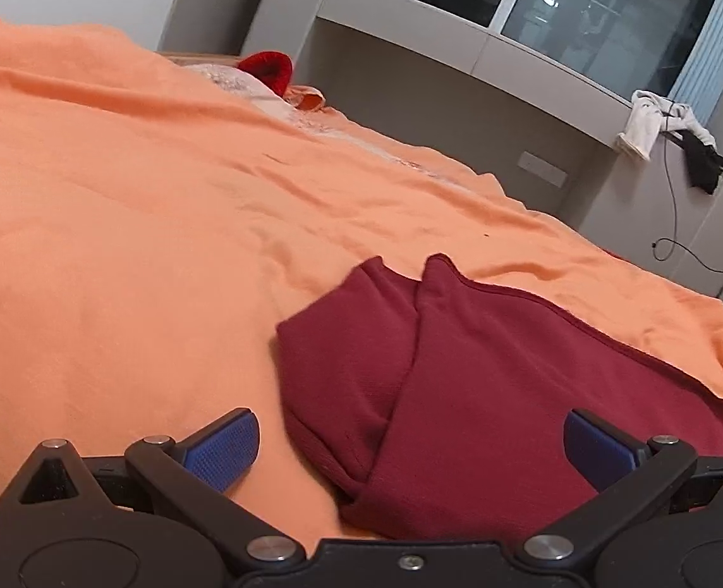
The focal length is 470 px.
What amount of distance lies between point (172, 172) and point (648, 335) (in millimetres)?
544

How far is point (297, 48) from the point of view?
70.38 inches

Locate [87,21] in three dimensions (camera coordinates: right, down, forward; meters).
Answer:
(-1.028, -0.972, 1.294)

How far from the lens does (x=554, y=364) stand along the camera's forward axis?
0.31m

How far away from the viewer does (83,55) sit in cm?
44.1

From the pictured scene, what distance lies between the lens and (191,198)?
0.33 meters

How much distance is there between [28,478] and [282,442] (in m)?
0.11

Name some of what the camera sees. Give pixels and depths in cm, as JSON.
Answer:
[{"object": "dark red garment", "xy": [469, 368], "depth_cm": 25.2}, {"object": "orange sheet", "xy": [90, 242], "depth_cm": 20.6}]

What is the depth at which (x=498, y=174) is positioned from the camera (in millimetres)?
2286

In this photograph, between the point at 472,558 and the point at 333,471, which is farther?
the point at 333,471

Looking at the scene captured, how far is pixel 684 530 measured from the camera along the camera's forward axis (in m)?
0.05

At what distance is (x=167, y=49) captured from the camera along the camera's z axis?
1751 millimetres

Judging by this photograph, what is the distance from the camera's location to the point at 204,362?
0.18 metres

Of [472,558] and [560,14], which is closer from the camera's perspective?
[472,558]

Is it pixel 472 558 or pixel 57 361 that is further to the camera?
pixel 57 361

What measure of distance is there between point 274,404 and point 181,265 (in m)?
0.10

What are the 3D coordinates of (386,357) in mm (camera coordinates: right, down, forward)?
(12, 31, 232)

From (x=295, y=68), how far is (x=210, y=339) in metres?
1.93
